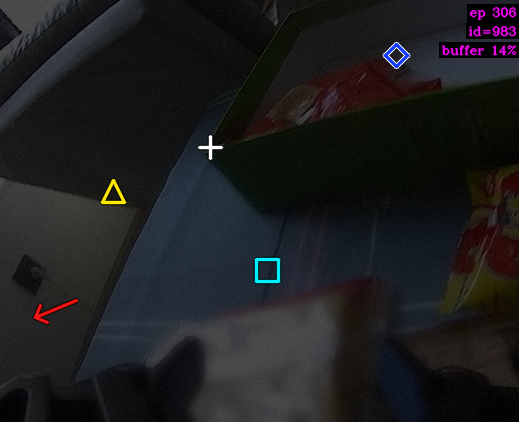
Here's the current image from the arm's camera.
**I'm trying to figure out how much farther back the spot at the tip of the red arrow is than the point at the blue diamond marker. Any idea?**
It's 71.3 cm deeper.

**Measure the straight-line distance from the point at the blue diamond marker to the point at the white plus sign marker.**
Best guess: 20.5 cm.

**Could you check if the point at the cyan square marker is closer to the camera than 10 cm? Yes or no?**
no

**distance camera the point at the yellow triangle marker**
It's 95.7 cm away.

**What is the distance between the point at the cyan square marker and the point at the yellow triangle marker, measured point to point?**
The distance is about 73.8 cm.

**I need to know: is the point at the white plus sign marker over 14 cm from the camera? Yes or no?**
yes

